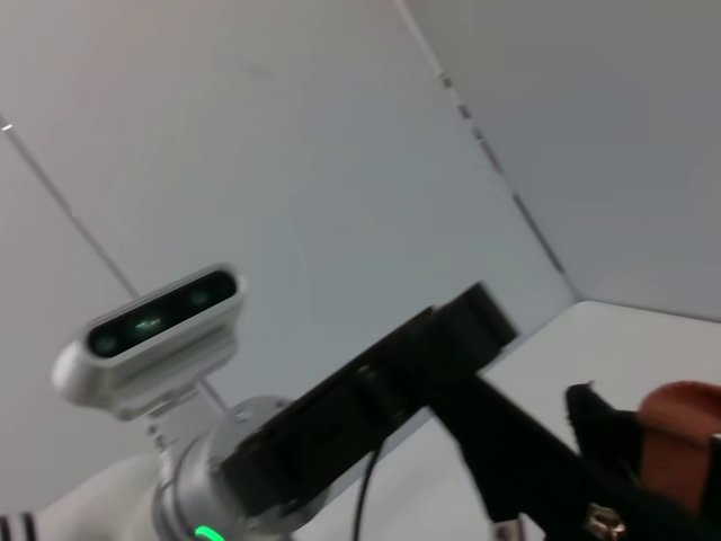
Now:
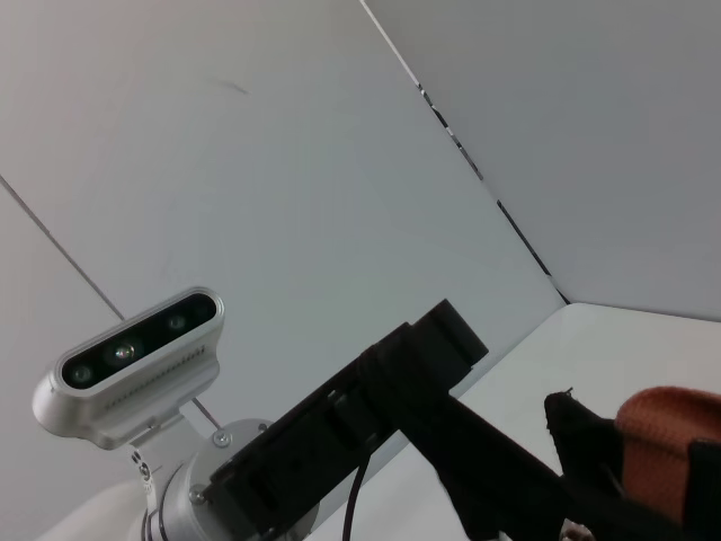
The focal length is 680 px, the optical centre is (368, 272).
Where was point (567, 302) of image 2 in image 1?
[579, 299]
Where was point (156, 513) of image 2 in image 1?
[169, 485]
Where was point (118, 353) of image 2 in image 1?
[140, 325]
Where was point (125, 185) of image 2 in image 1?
[145, 164]
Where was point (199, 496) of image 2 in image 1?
[218, 468]
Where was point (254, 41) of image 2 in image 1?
[278, 25]
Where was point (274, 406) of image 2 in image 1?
[283, 390]
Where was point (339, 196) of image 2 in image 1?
[356, 185]
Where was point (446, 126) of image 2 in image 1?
[468, 118]
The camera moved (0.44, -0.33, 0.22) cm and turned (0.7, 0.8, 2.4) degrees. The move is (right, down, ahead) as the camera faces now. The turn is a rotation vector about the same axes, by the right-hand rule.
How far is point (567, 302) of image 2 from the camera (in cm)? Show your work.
Same point in image 1: (579, 299)
Lens distortion: small
Corrected for the turn = (579, 299) rotated by (-0.7, -0.8, -2.4) degrees = (570, 299)
Disparity in x = 570 - 567 = 3 px, too small to triangulate
Depth: about 81.2 cm
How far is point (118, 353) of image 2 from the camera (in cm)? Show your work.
Same point in image 1: (140, 325)
Lens distortion: small
Corrected for the turn = (140, 325) rotated by (-0.7, -0.8, -2.4) degrees = (132, 343)
Disparity in x = 132 - 118 = 14 px
Pixels from centre = 132 - 368 = -236 px
Depth = (focal length * move right - pixels from centre * move ahead) / disparity = (680 * 0.44 - (-236) * 0.22) / 14 = (299.2 - (-51.92)) / 14 = 351.12 / 14 = 25.1 cm
